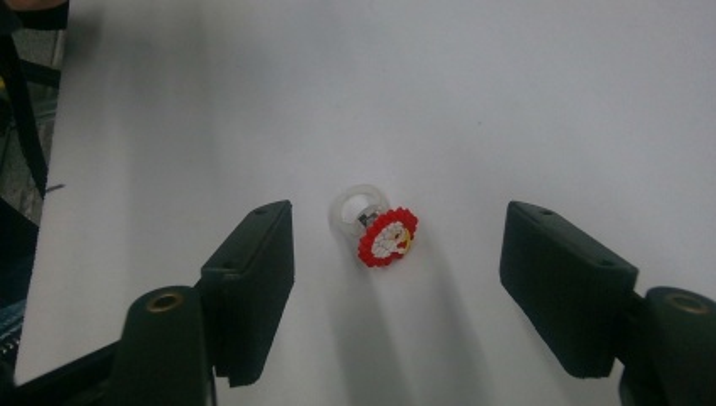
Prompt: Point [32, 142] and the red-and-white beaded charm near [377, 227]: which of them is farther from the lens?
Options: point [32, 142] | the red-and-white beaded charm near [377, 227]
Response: point [32, 142]

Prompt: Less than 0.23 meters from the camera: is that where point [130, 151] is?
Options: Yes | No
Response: Yes

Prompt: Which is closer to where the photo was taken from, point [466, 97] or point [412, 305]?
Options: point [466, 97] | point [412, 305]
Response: point [412, 305]

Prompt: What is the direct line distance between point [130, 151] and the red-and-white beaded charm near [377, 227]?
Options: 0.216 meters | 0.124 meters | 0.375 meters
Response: 0.124 meters

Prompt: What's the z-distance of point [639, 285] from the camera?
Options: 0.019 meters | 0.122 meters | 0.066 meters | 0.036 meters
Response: 0.122 meters

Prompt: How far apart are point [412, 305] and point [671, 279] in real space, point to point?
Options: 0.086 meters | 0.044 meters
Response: 0.086 meters

